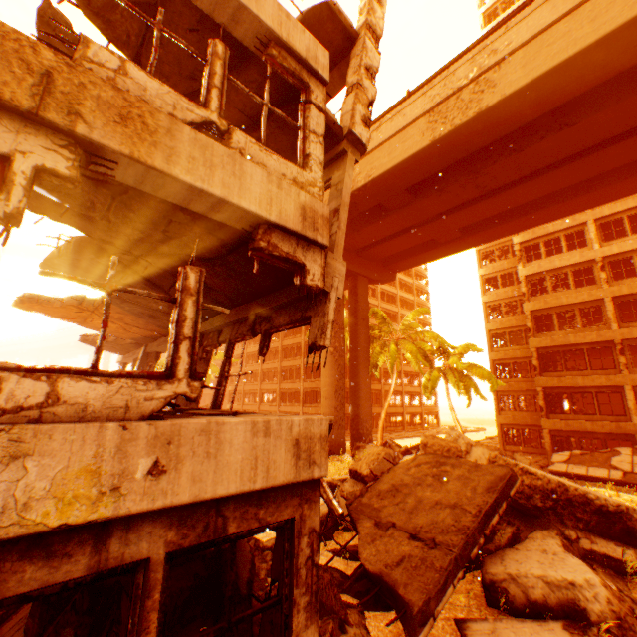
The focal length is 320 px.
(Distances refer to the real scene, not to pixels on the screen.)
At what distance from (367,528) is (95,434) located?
5.28m

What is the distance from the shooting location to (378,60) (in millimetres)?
7297

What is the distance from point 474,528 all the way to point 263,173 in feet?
20.6

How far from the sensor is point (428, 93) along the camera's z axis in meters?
14.7

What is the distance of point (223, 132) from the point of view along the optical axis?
383 cm

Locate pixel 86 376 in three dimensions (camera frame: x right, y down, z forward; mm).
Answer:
(-1826, 457, 2502)

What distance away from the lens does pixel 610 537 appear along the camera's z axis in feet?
21.1

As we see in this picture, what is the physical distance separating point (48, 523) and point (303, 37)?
6705mm

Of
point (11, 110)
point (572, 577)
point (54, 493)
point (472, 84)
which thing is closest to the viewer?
point (54, 493)

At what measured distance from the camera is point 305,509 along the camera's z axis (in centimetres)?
366

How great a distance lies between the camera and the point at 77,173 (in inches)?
106

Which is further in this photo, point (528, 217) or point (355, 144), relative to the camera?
point (528, 217)

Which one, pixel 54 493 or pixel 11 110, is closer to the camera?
pixel 54 493

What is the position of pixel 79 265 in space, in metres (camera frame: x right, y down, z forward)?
(-4.67, -1.04, 6.22)

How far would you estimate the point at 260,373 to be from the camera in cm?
4838

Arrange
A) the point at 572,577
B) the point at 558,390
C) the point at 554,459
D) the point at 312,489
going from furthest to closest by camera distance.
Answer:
the point at 558,390, the point at 554,459, the point at 572,577, the point at 312,489

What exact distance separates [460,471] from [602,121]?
15955 mm

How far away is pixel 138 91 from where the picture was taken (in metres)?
3.18

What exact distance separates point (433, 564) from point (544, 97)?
15993mm

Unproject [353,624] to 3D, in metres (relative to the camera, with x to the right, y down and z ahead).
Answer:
(0.50, 4.35, 4.52)

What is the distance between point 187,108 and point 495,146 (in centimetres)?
1716

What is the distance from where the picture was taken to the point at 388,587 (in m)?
4.67

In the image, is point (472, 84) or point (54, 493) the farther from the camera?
point (472, 84)
